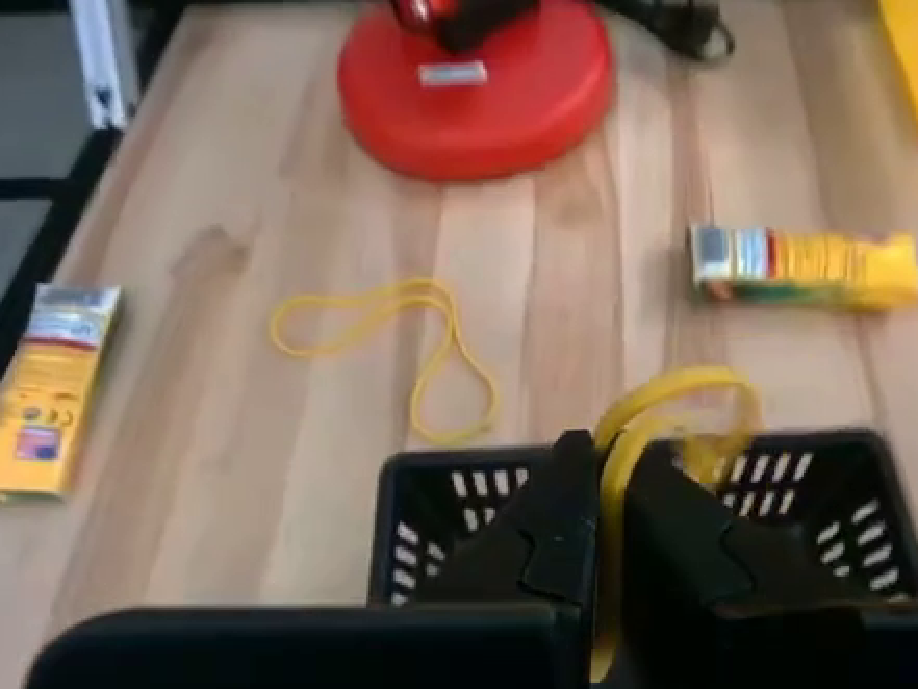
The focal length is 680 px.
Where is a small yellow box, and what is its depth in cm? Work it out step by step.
Pixel: (23, 461)
Opposite edges: (8, 500), (91, 289)
Size in pixels = √((91 - 8)² + (500 - 289)²) = 227 px
Real size ≈ 9.3 cm
Distance = focal length × real size / size in pixels = 680 × 9.3 / 227 = 27.9 cm
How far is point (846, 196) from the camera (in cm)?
32.2
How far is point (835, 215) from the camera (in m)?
0.32
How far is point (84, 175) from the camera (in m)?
0.36
